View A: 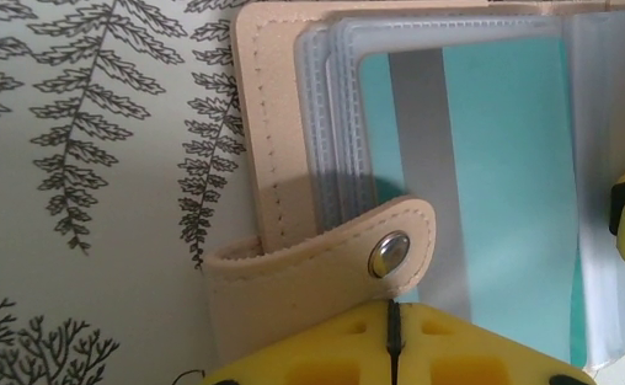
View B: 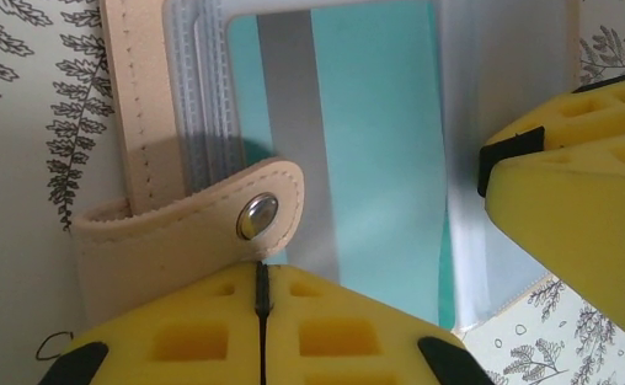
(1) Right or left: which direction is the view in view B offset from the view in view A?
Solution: Right.
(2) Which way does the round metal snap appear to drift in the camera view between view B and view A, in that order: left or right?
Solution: Right.
